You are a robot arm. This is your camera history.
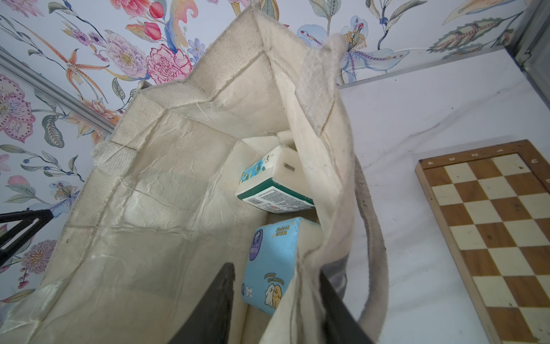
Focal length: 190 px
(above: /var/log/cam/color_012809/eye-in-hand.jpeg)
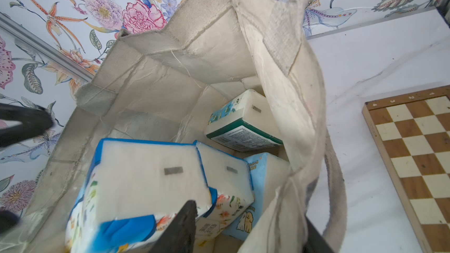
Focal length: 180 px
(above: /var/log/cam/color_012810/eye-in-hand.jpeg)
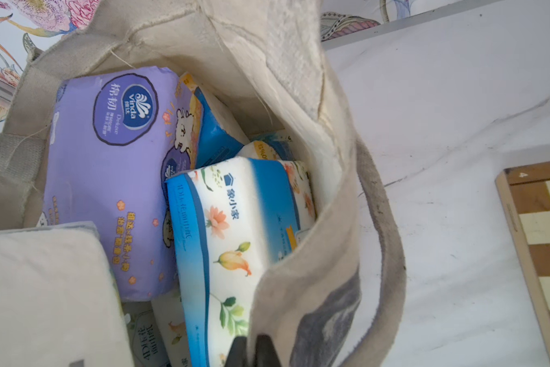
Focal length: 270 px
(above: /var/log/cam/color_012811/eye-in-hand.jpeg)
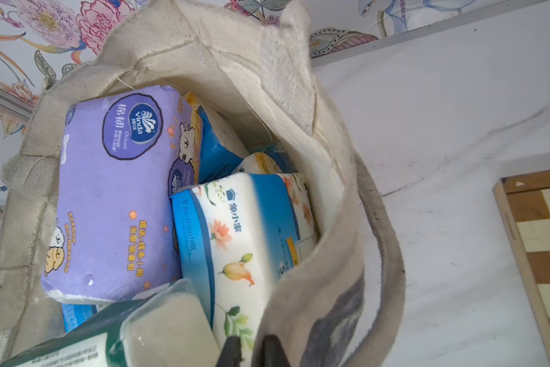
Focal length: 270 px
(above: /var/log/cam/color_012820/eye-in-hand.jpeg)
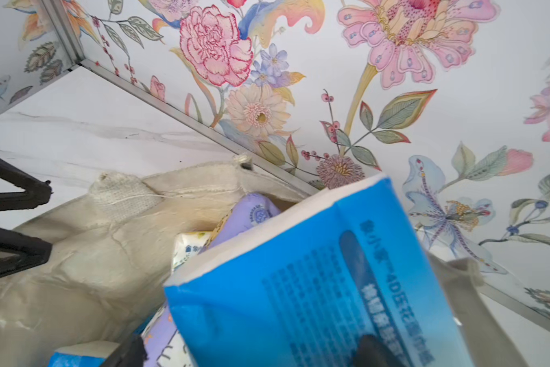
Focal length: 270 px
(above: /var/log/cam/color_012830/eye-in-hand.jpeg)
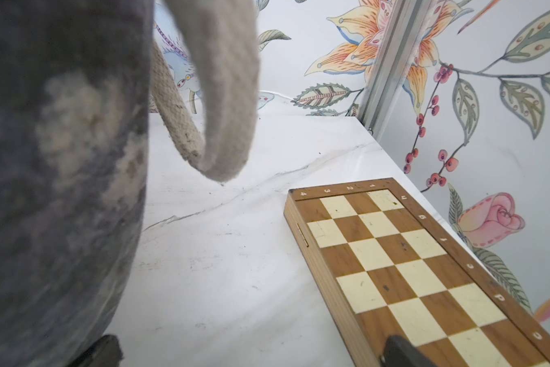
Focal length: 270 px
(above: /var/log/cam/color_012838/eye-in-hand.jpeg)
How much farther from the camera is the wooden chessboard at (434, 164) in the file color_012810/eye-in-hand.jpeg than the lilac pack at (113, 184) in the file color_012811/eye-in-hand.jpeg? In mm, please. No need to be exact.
79 millimeters.
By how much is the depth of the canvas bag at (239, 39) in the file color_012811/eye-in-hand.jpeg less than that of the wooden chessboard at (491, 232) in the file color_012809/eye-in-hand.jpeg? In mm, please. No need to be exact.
84 millimeters.
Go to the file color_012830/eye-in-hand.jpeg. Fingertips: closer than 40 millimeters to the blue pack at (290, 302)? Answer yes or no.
Yes.
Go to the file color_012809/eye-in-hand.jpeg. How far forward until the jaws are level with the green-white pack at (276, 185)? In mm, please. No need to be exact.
About 134 millimeters.
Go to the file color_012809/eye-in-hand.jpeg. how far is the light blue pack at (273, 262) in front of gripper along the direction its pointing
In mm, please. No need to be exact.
About 95 millimeters.
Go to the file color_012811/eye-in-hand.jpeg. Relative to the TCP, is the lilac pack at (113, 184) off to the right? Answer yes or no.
No.
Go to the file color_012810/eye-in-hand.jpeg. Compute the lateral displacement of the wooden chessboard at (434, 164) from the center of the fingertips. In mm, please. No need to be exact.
Right 263 millimeters.
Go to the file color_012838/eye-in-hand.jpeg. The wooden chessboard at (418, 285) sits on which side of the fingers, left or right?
Right.
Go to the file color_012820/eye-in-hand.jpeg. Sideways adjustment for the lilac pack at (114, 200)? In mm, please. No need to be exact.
Left 90 millimeters.
